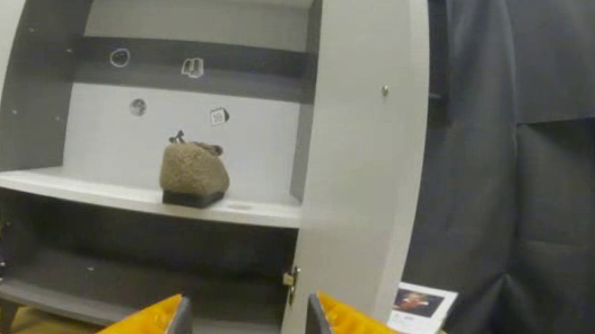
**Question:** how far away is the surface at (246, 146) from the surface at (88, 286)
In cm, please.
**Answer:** about 42.2 cm

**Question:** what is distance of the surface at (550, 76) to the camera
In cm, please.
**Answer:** about 88.3 cm

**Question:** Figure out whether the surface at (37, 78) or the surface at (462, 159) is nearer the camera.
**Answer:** the surface at (37, 78)

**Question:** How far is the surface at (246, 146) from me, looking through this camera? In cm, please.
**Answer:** about 71.5 cm

